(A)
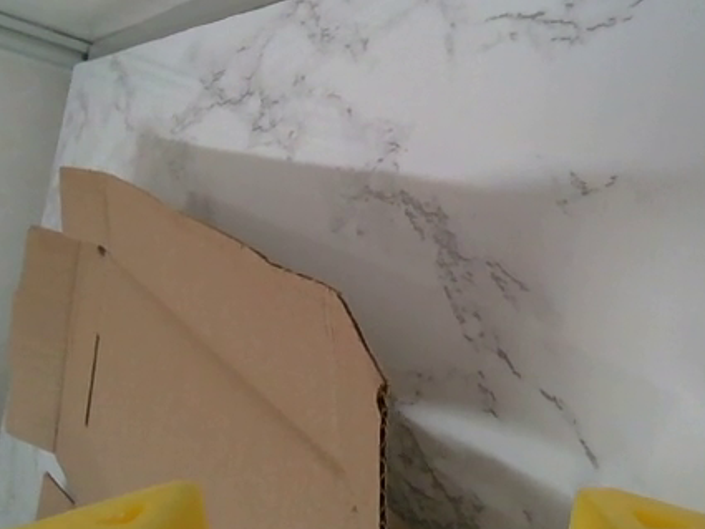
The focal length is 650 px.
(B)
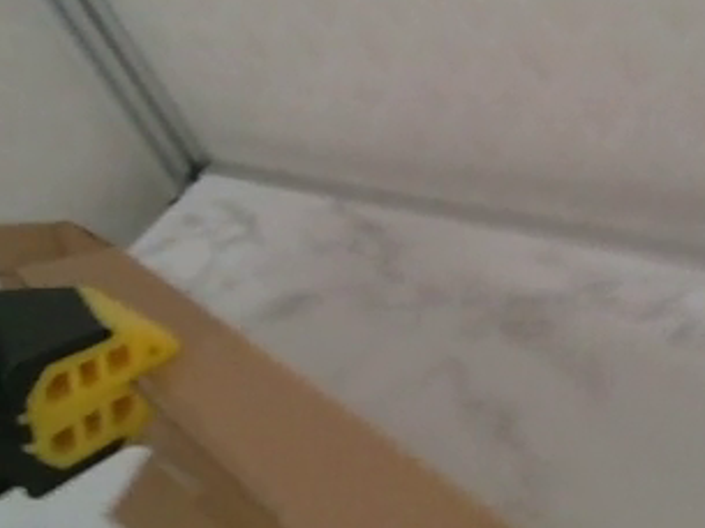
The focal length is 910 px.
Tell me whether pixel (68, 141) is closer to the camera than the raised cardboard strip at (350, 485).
Nope.
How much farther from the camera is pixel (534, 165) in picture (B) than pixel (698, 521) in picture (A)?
527 mm.
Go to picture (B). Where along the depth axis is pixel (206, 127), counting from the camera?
852 mm.
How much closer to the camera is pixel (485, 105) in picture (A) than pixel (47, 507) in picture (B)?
445 mm.
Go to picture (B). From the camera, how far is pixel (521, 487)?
471 mm.
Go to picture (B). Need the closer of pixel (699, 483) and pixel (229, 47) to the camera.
Pixel (699, 483).
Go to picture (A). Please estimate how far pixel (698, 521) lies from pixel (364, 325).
127 mm.
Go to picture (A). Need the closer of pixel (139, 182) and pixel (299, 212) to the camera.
Pixel (299, 212).
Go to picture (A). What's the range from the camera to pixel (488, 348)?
153 mm.
